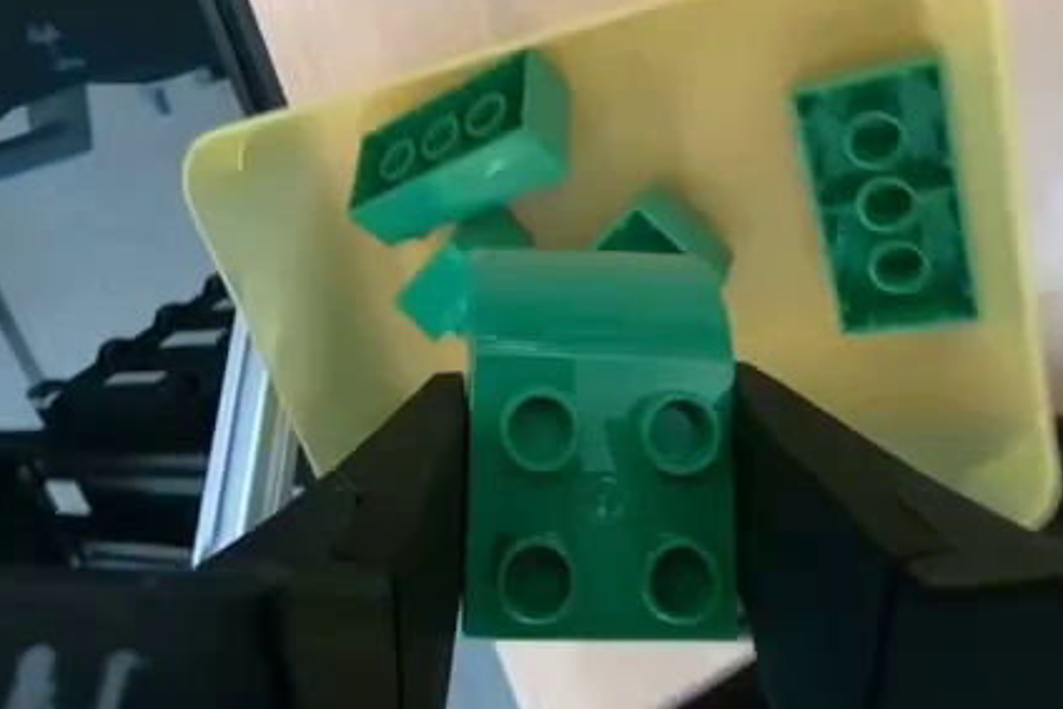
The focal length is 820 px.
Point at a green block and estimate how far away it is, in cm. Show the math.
Location: (600, 562)
Endpoints: (601, 254), (601, 637)
Apparent span = 637 - 254 = 383 px
True span: about 4.5 cm
Distance = focal length * true span / apparent span = 820 * 4.5 / 383 = 9.6 cm
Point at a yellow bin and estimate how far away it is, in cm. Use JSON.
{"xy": [683, 68], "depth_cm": 21.5}
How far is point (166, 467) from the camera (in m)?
0.37
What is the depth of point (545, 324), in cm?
9.3
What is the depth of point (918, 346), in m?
0.22
